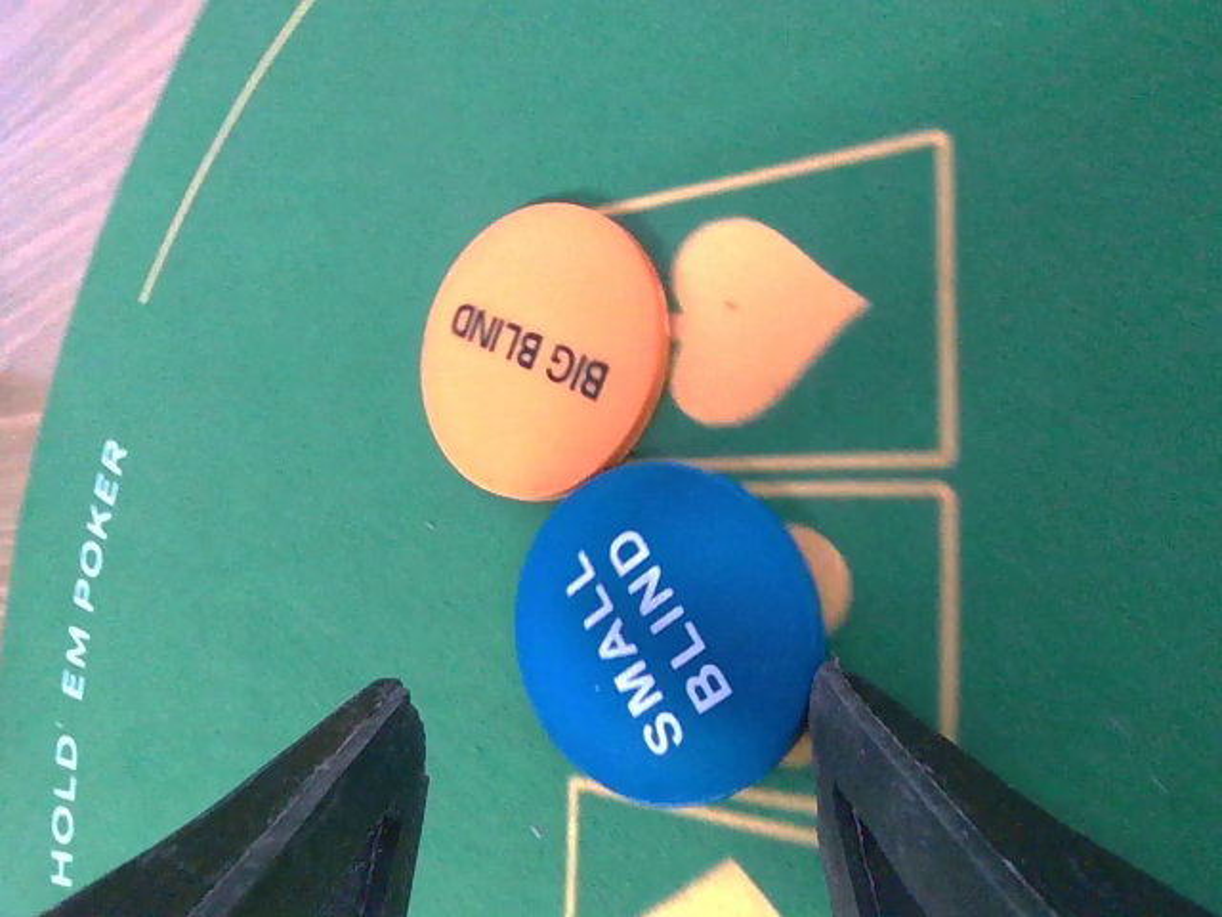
Query: Let me know whether the blue button at (673,639) exceeds 100 millimetres in width. True or false?
Result: false
Query: How far is the orange button at (545,352) to the blue button at (673,639)? A rough figure will do. Use a full sentence.
Result: Between the orange button at (545,352) and the blue button at (673,639), the distance is 52 millimetres.
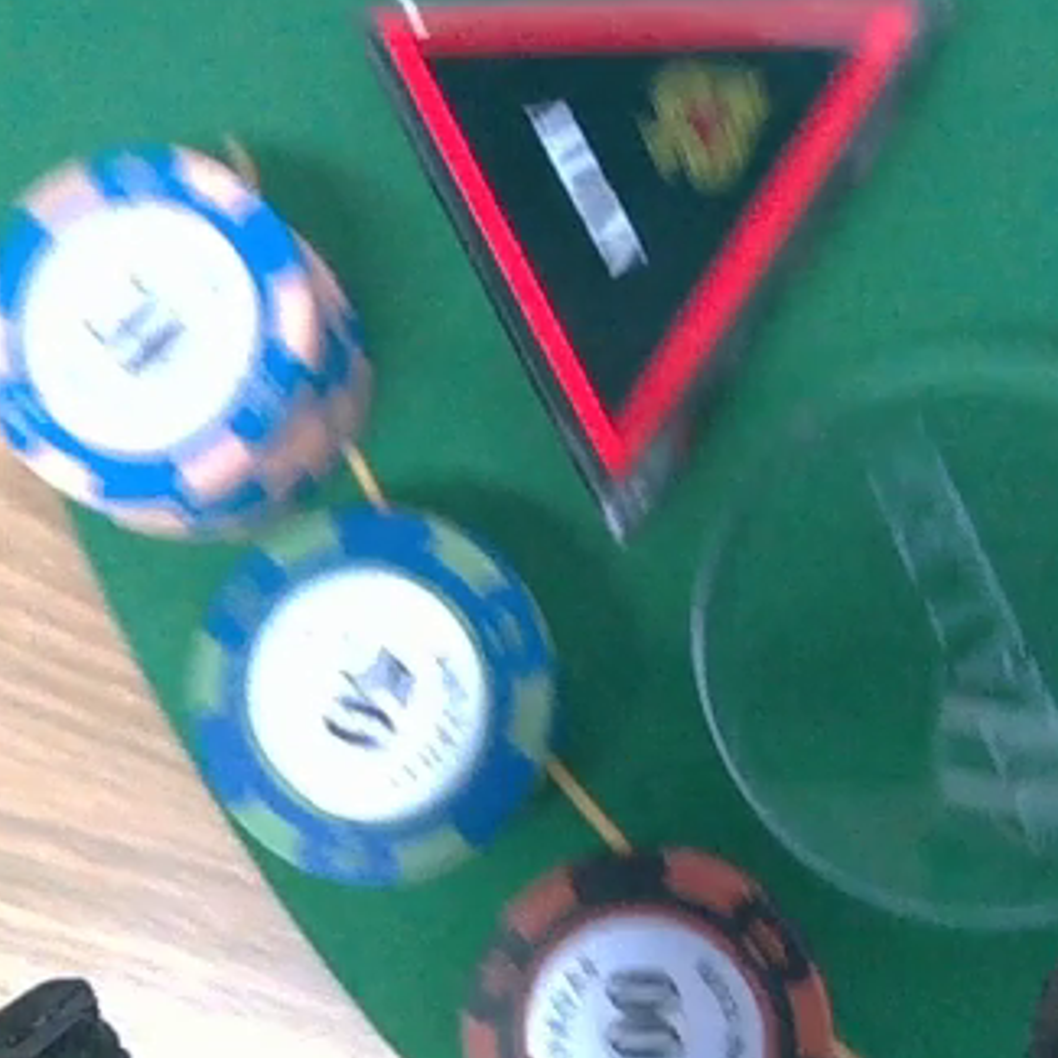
Query: Let me know whether the blue chip at (372,672) exceeds 66 millimetres in width. True or false?
Result: false
Query: How far is the blue chip at (372,672) to the red-black triangle token at (626,151)? A rough figure will do. Use a full sentence.
Result: Between the blue chip at (372,672) and the red-black triangle token at (626,151), the distance is 64 millimetres.
